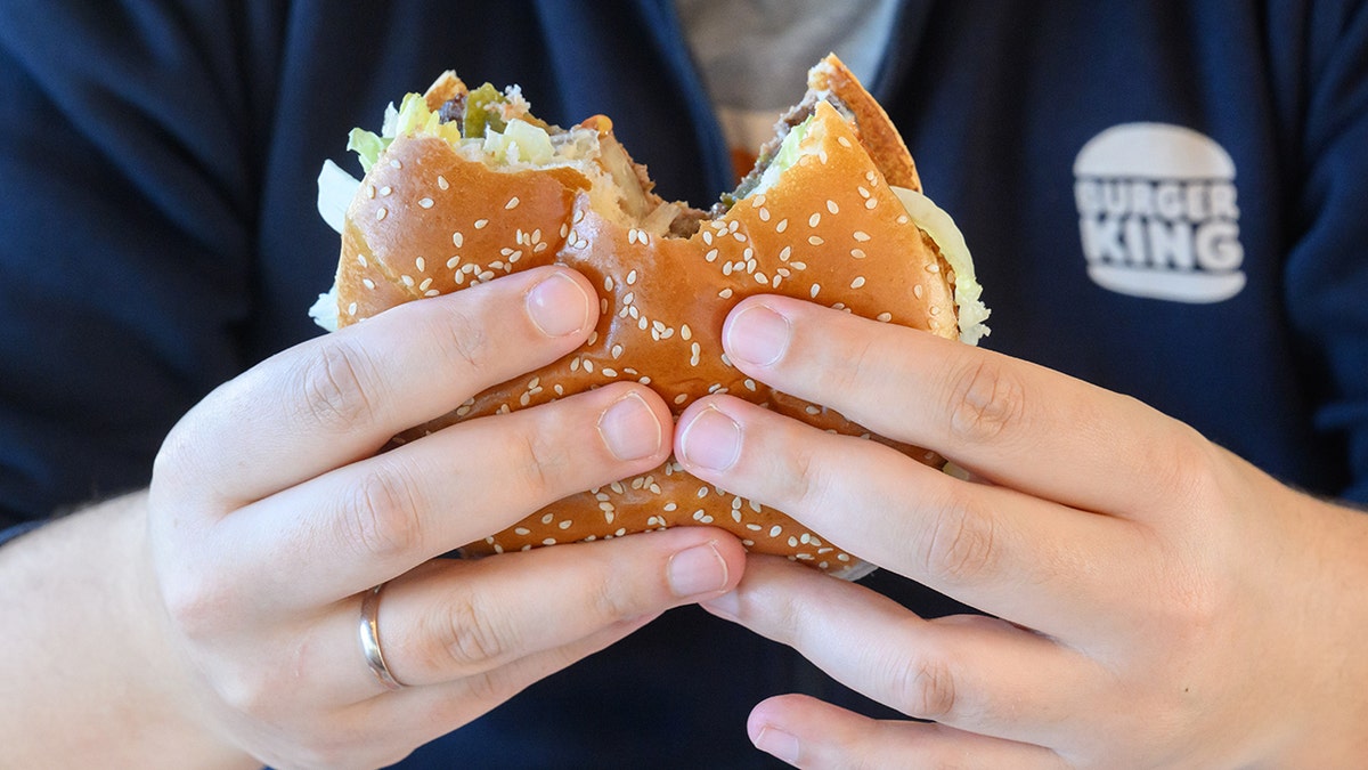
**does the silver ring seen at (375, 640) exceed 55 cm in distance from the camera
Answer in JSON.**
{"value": false}

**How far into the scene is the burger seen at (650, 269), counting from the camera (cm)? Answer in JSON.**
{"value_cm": 24.6}

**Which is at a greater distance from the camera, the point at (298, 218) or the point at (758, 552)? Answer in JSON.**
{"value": "point at (298, 218)"}

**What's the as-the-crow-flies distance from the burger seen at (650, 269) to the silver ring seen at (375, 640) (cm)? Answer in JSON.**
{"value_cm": 9.1}

